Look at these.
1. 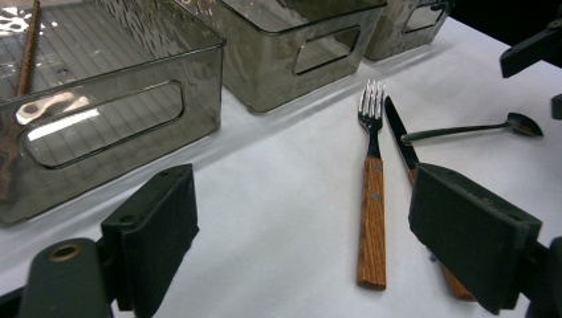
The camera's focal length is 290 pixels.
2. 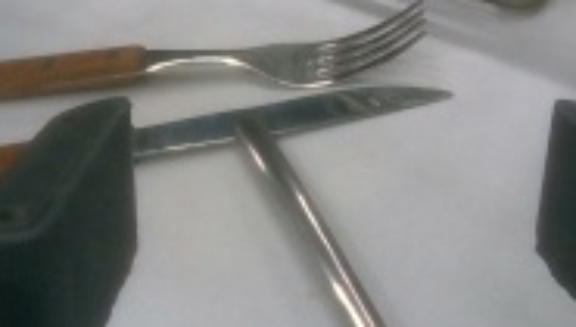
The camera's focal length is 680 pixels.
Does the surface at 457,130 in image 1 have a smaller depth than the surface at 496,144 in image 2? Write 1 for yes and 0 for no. 0
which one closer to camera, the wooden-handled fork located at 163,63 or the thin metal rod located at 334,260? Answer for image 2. thin metal rod
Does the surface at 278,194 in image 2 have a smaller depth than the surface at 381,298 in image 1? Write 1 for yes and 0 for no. 0
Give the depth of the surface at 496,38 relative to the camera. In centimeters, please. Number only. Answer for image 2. 24.1
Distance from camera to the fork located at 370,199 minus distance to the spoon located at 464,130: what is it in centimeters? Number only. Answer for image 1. -7.9
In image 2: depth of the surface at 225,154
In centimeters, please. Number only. 22.7
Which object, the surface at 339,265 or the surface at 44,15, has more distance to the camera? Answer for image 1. surface at 44,15
